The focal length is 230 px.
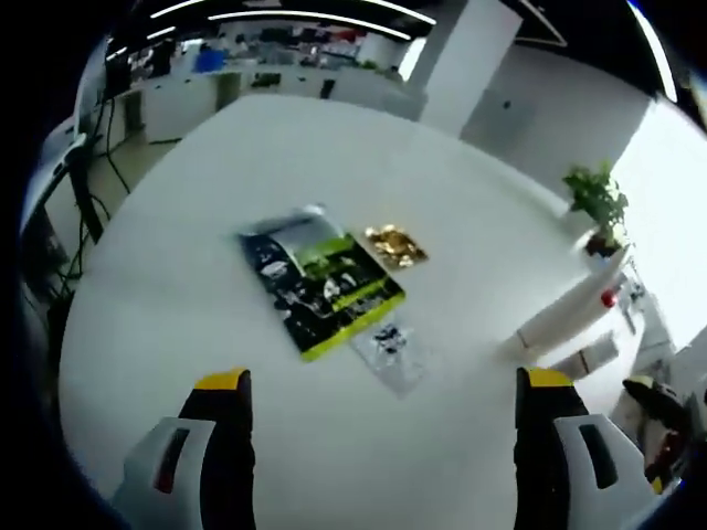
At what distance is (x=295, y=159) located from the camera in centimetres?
34.1

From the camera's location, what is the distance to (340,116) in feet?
1.940

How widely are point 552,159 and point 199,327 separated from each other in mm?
2903

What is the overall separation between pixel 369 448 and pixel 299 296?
13.6 cm

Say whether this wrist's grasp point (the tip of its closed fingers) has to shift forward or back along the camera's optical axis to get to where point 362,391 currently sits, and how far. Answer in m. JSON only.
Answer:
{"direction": "forward", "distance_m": 0.038}

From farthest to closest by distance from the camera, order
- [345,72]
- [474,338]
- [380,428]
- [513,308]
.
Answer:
[345,72], [513,308], [474,338], [380,428]

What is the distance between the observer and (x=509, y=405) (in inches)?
7.30

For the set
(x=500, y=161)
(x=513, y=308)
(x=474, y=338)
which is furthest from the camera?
(x=500, y=161)

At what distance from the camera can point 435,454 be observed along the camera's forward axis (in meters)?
0.141

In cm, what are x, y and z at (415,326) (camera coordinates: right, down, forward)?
(3.8, 5.2, 21.6)

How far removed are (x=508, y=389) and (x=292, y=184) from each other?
1.208 ft

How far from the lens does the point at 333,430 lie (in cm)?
13.6

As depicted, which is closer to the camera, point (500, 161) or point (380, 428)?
point (380, 428)

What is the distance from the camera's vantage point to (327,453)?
124 mm

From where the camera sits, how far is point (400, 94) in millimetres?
869

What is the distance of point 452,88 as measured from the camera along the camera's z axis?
188.9 cm

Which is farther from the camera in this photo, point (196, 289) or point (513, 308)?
point (513, 308)

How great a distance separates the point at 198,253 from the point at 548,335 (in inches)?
14.06

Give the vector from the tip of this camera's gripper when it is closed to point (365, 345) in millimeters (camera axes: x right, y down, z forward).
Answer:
(-6, 10, 63)

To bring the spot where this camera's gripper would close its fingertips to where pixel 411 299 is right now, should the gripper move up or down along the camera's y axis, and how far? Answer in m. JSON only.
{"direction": "up", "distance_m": 0.022}

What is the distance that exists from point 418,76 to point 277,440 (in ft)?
9.704

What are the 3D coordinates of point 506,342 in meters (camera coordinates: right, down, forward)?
(0.155, 0.084, 0.237)

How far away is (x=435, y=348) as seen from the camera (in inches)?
8.16

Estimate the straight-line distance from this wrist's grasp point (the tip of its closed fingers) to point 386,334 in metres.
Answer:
0.076

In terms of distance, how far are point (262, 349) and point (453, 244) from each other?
0.913ft

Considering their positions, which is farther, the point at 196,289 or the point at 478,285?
the point at 478,285

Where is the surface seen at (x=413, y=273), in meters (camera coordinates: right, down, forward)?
(0.043, 0.002, 0.260)
